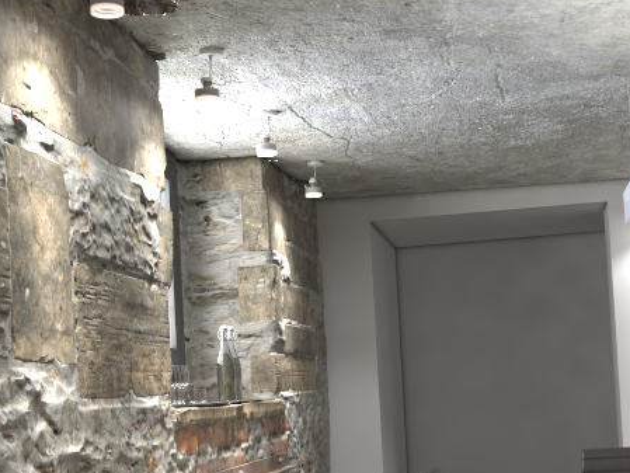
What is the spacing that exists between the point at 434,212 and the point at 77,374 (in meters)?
3.95

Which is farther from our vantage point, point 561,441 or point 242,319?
point 561,441

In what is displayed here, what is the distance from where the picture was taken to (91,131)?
327 centimetres

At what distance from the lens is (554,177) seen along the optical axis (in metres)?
6.48

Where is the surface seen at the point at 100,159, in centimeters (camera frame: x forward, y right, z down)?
(333, -56, -20)

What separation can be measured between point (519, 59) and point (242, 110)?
3.61 ft

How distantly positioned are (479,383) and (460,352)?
0.23 meters

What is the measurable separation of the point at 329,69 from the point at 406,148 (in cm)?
143

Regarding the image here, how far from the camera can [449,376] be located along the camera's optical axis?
7995mm

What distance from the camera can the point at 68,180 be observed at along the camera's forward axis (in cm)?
308

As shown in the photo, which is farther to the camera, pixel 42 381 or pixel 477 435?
pixel 477 435

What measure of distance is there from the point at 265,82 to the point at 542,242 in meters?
4.10

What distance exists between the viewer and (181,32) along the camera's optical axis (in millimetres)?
3677

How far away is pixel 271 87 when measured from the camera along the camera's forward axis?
4359mm

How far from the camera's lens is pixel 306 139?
5.25 metres

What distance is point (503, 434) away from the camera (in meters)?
7.90

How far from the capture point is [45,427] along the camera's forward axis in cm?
278

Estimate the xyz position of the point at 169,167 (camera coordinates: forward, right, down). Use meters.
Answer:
(5.32, -0.61, -0.28)

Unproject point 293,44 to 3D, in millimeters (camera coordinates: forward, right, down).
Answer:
(3835, -60, -579)

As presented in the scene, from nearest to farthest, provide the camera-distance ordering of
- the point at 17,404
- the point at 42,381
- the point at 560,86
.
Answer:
the point at 17,404 → the point at 42,381 → the point at 560,86

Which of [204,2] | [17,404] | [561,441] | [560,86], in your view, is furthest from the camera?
[561,441]

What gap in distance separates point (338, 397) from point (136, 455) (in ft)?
11.3

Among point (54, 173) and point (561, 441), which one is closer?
point (54, 173)
